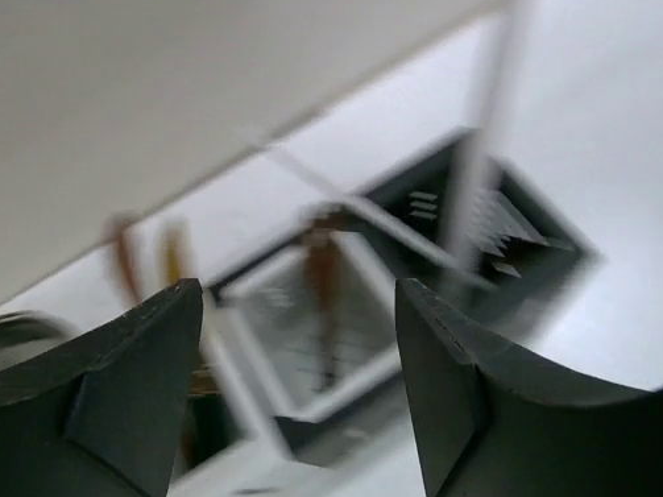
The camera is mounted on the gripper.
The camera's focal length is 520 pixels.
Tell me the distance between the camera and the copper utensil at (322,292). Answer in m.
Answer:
0.297 metres
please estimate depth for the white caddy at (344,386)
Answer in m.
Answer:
0.259 metres
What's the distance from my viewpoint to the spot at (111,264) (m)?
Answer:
0.463 metres
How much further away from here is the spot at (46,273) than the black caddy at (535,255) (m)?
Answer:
0.188 metres
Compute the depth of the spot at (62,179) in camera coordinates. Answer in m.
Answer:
0.395 metres
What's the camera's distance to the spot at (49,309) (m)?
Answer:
0.452 metres
